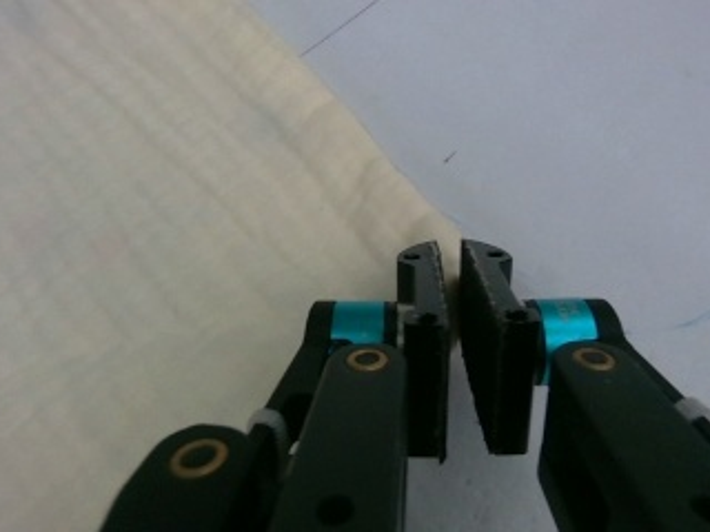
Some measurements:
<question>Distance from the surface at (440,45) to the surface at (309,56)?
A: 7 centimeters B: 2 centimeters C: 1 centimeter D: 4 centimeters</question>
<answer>D</answer>
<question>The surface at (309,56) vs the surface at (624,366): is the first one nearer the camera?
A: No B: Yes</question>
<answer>A</answer>
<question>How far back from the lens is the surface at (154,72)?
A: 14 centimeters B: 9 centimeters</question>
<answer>A</answer>
